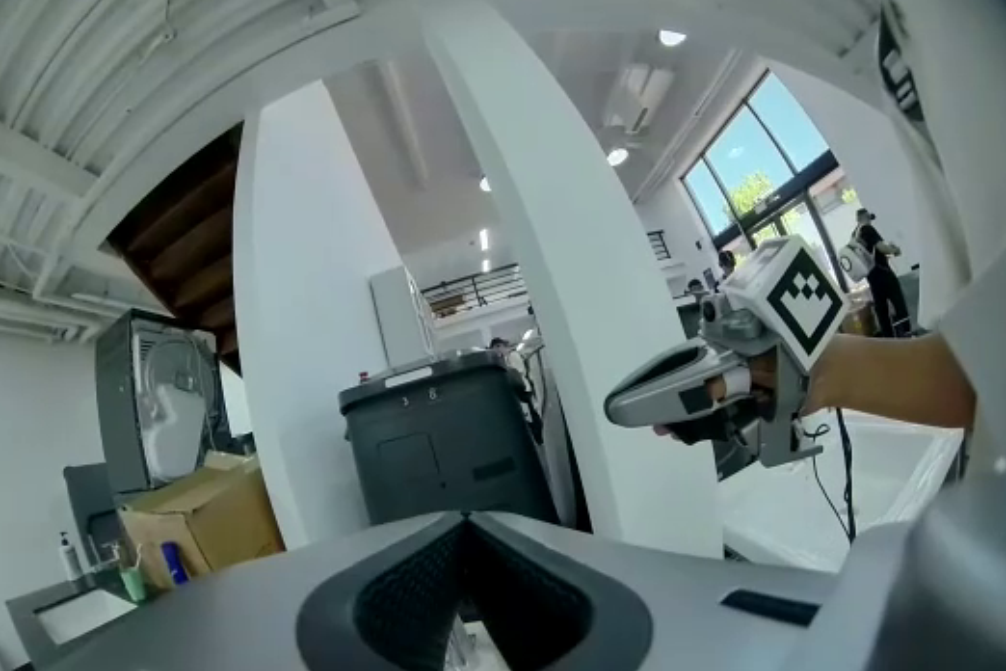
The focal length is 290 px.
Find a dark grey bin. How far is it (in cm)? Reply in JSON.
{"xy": [448, 444], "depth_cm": 77.1}
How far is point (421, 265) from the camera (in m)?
5.640
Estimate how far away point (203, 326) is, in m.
1.355
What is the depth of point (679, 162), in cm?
501.2
